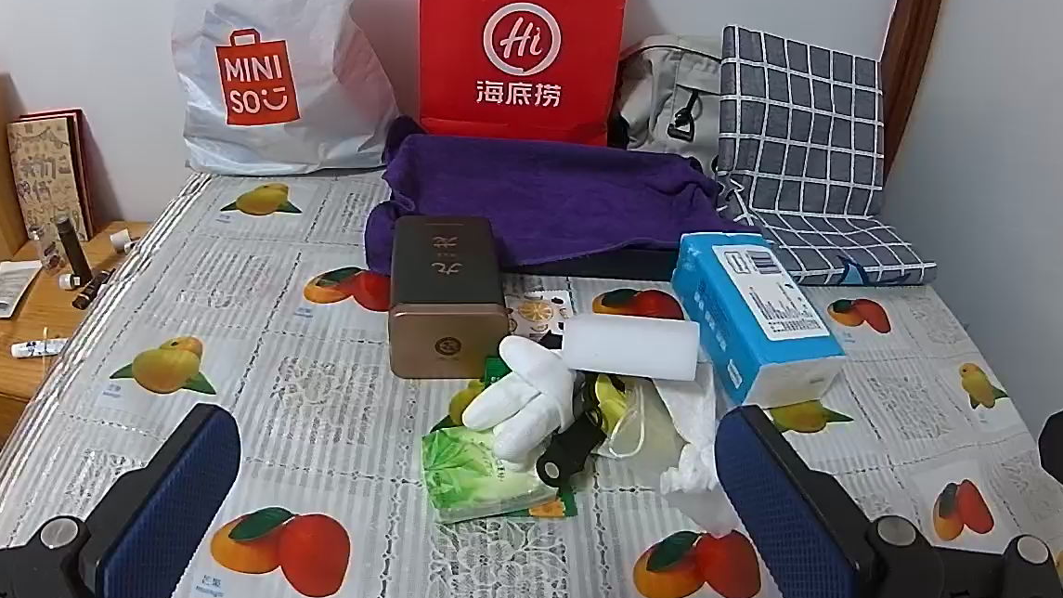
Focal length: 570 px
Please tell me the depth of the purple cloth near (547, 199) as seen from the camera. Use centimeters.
61.8 centimeters

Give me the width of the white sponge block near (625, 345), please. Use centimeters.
3.5 centimeters

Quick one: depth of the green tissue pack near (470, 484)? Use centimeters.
30.7 centimeters

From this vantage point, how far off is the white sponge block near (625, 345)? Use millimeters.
321 millimeters

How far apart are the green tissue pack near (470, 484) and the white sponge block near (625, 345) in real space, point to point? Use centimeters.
12.0 centimeters

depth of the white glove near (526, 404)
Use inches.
12.8 inches

